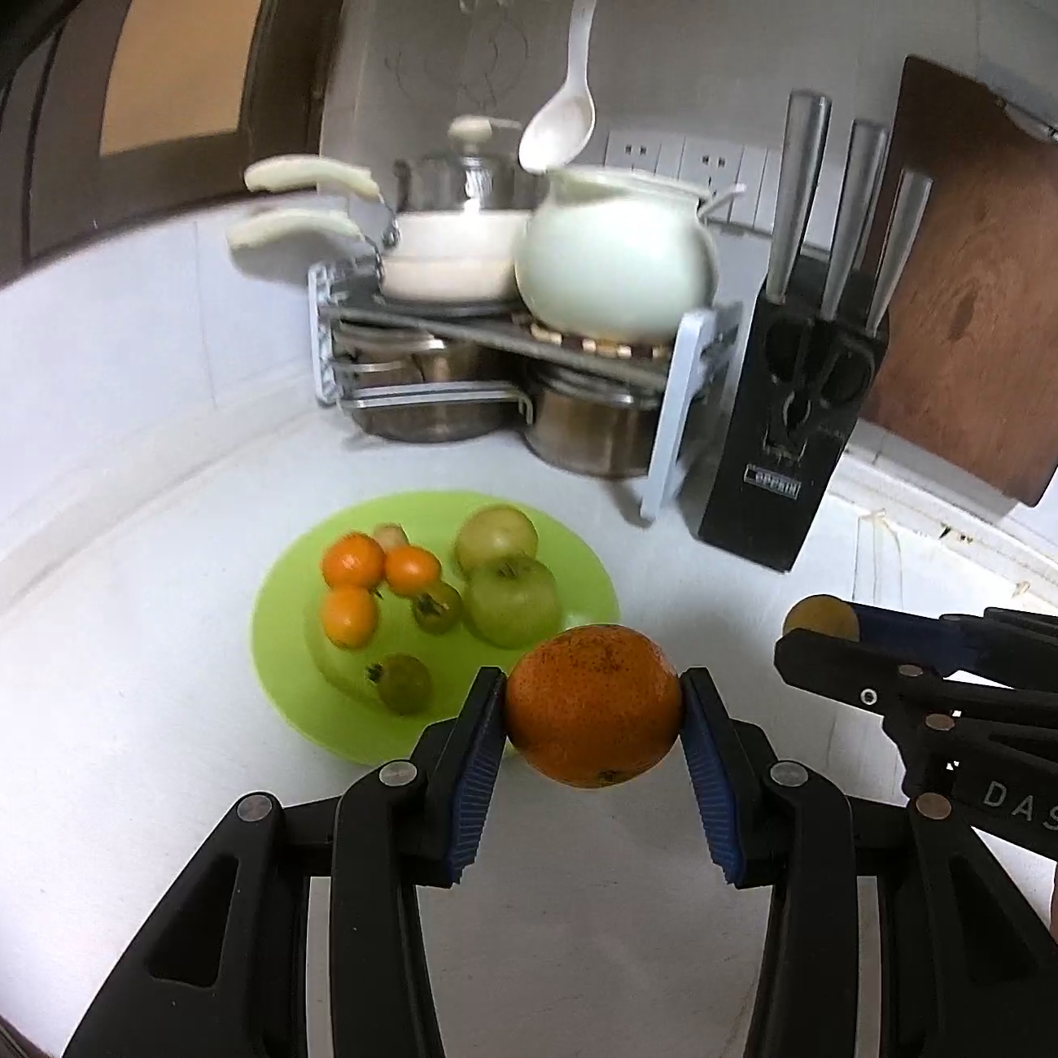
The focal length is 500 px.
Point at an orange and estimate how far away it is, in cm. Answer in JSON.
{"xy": [591, 710], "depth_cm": 9.8}
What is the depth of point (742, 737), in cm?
8.9
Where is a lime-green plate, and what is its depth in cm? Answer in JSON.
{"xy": [320, 684], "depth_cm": 22.7}
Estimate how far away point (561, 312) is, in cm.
32.1
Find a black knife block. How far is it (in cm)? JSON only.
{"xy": [808, 373], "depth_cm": 27.5}
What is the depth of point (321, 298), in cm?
40.9
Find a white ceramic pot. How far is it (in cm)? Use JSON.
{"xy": [614, 251], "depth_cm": 28.1}
